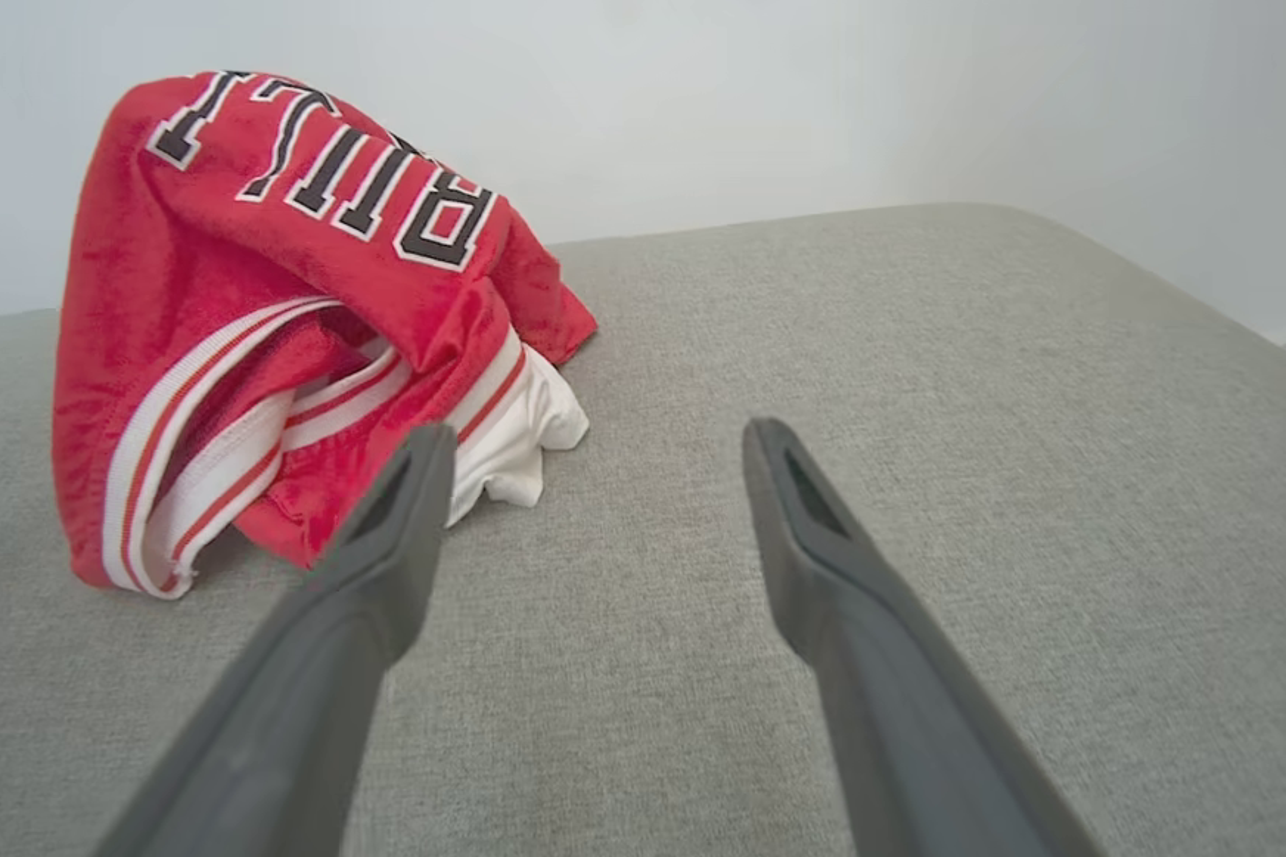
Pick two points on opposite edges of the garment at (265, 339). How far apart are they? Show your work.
Actual span ≈ 18.2 cm
Endpoints: (60, 325), (566, 361)
Apparent span = √((566 − 60)² + (361 − 325)²) = 507 px
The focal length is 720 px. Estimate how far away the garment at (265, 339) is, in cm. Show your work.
Distance from the camera = focal length × actual span ÷ apparent span = 720 × 18.2 ÷ 507 = 25.8 cm
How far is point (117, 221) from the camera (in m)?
0.23
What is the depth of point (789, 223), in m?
0.49
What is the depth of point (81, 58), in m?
0.57
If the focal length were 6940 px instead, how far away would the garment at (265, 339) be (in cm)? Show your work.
Distance from the camera = focal length × actual span ÷ apparent span = 6940 × 18.2 ÷ 507 = 249.1 cm
